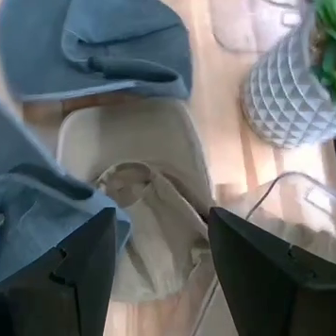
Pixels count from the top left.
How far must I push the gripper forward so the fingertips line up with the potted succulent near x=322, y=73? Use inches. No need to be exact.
8 inches
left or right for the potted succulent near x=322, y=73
right
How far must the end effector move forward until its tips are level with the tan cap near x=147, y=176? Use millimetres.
211 millimetres
